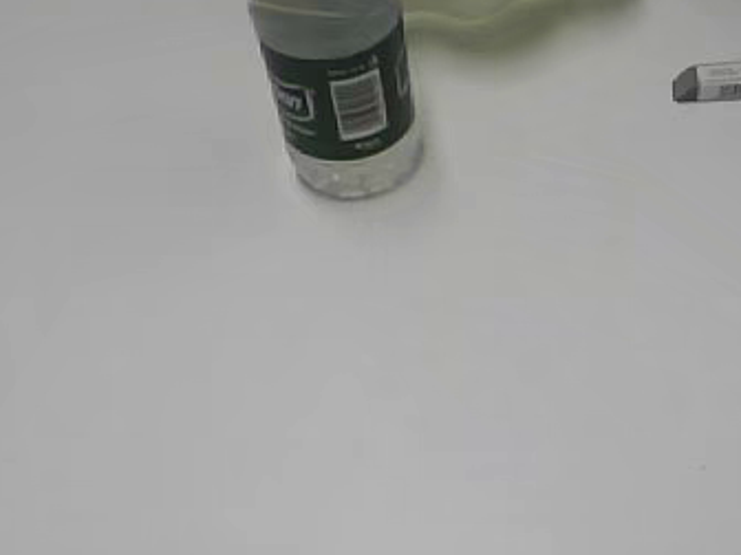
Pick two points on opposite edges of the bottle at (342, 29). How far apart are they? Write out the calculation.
Real size ≈ 5.4 cm
Edge pixels: (262, 41), (399, 22)
Size in pixels = sqrt((399 - 262)^2 + (41 - 22)^2) = 138 px
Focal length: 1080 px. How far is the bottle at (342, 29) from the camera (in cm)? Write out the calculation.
Distance = focal length * real size / size in pixels = 1080 * 5.4 / 138 = 42.3 cm
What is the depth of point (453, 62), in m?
0.54
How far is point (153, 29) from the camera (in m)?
0.56
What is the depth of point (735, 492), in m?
0.39
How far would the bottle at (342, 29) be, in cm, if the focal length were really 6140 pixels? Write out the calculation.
Distance = focal length * real size / size in pixels = 6140 * 5.4 / 138 = 240.3 cm
